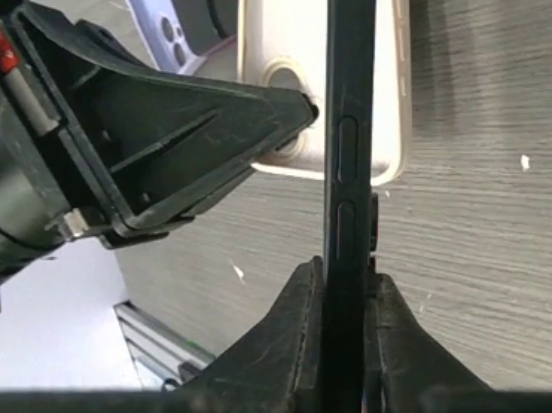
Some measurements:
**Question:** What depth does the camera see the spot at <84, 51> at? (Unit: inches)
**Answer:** 10.3

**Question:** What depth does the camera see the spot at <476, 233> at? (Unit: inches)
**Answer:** 9.6

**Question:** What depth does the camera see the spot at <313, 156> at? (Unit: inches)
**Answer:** 10.4

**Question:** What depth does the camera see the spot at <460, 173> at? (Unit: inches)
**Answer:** 9.5

